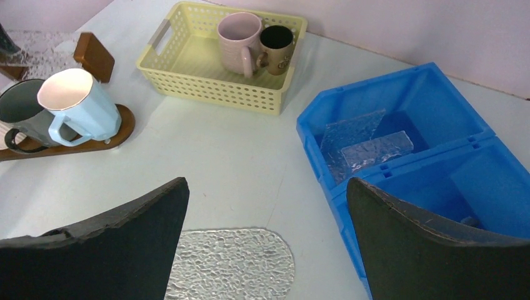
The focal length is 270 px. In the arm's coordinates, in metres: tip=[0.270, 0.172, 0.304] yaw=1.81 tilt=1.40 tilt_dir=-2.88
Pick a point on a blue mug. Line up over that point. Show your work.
Blue mug: at (72, 96)
Going straight down, the gripper lands at: (282, 259)
Offset right in the picture ≈ -0.325 m
Offset up in the picture ≈ 0.225 m
Picture right, in the arm's axes = (cos(yaw), sin(yaw)) = (cos(1.81), sin(1.81)) = (-0.237, 0.972)
Picture up, in the arm's axes = (-sin(yaw), cos(yaw)) = (-0.972, -0.237)
Move = offset right × picture right + offset up × picture up = -0.325 × (-0.237, 0.972) + 0.225 × (-0.972, -0.237) = (-0.142, -0.369) m
Target = tip + move = (0.270, 0.172) + (-0.142, -0.369) = (0.128, -0.197) m
Length of the move = √((-0.142)² + (-0.369)²) = 0.395 m
Already lined up (within 0.02 m)? 0.395 ≥ 0.02, so no
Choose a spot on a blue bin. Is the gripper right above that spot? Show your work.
Blue bin: at (460, 173)
Going straight down, the gripper lands at: (282, 259)
Offset right in the picture ≈ 0.292 m
Offset up in the picture ≈ 0.124 m
Picture right, in the arm's axes = (cos(yaw), sin(yaw)) = (cos(1.81), sin(1.81)) = (-0.237, 0.972)
Picture up, in the arm's axes = (-sin(yaw), cos(yaw)) = (-0.972, -0.237)
Move = offset right × picture right + offset up × picture up = 0.292 × (-0.237, 0.972) + 0.124 × (-0.972, -0.237) = (-0.190, 0.254) m
Target = tip + move = (0.270, 0.172) + (-0.190, 0.254) = (0.080, 0.426) m
Length of the move = √((-0.190)² + 0.254²) = 0.317 m
Lined up (within 0.02 m)? 0.317 ≥ 0.02, so no
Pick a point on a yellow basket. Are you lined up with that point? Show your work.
Yellow basket: at (219, 84)
Going straight down, the gripper lands at: (282, 259)
Offset right in the picture ≈ -0.104 m
Offset up in the picture ≈ 0.284 m
Picture right, in the arm's axes = (cos(yaw), sin(yaw)) = (cos(1.81), sin(1.81)) = (-0.237, 0.972)
Picture up, in the arm's axes = (-sin(yaw), cos(yaw)) = (-0.972, -0.237)
Move = offset right × picture right + offset up × picture up = -0.104 × (-0.237, 0.972) + 0.284 × (-0.972, -0.237) = (-0.251, -0.168) m
Target = tip + move = (0.270, 0.172) + (-0.251, -0.168) = (0.019, 0.004) m
Length of the move = √((-0.251)² + (-0.168)²) = 0.302 m
Lined up (within 0.02 m)? 0.302 ≥ 0.02, so no
